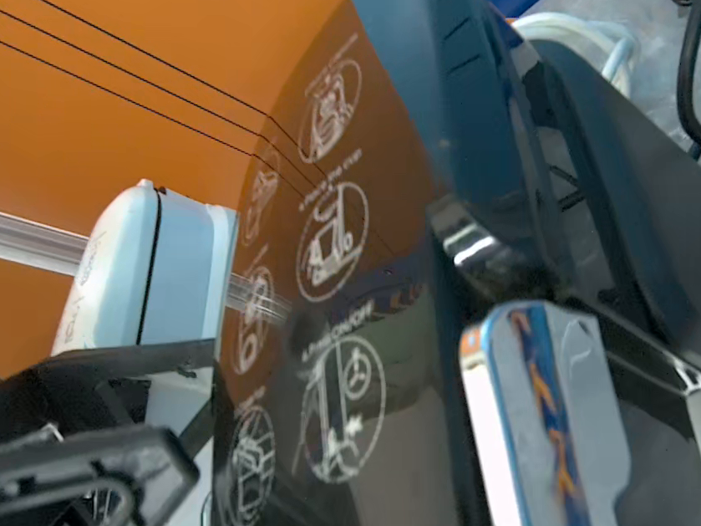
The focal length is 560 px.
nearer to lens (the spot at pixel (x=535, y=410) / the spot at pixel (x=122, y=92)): spot at pixel (x=535, y=410)
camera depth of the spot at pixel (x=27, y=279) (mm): 890
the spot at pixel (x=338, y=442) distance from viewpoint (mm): 98
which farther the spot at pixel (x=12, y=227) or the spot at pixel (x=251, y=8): spot at pixel (x=12, y=227)
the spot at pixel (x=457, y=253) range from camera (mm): 93
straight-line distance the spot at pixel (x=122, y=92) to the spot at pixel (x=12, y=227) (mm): 338
